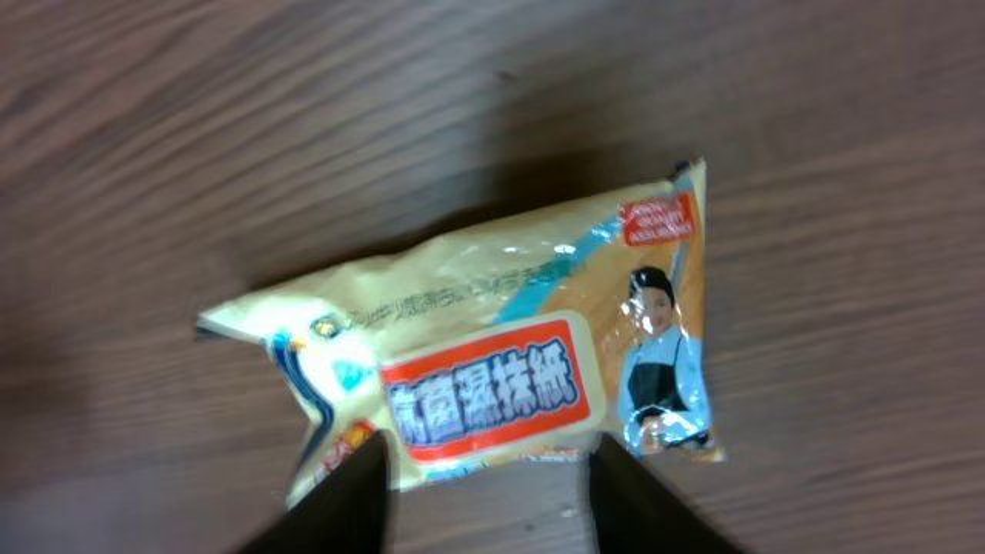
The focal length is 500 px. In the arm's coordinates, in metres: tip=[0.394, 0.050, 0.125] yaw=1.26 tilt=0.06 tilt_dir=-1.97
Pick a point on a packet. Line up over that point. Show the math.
Packet: pixel (497, 343)
Spot straight below the gripper: (502, 278)
Offset right in the image: about -0.002 m
Offset up in the image: about -0.021 m
Image right, in the arm's axes = (cos(yaw), sin(yaw)) = (cos(1.26), sin(1.26)) = (0.306, 0.952)
Image up, in the arm's axes = (-sin(yaw), cos(yaw)) = (-0.952, 0.306)
Move = offset right * image right + offset up * image up = -0.002 * (0.306, 0.952) + (-0.021) * (-0.952, 0.306) = (0.019, -0.008) m
New position = tip + move = (0.394, 0.050) + (0.019, -0.008) = (0.413, 0.042) m
Distance to move = sqrt(0.019^2 + (-0.008)^2) = 0.021 m
Lined up to begin with (within 0.02 m)? 0.021 >= 0.02, so no
